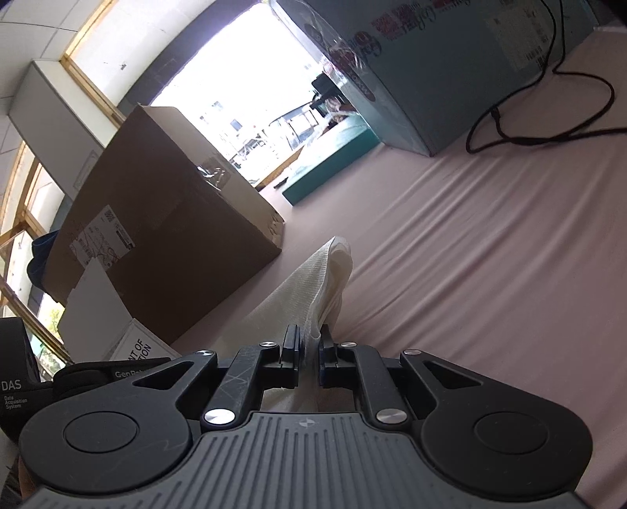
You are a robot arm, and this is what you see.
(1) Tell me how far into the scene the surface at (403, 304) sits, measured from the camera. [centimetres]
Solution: 17.4cm.
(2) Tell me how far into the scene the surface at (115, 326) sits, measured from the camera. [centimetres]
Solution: 31.9cm.
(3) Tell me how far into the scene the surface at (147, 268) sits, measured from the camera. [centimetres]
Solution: 40.0cm.
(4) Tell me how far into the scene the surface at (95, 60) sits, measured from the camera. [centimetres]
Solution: 178.2cm.
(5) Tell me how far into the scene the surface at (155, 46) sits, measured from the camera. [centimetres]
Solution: 243.0cm.
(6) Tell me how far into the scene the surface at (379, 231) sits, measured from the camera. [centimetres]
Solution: 26.0cm.
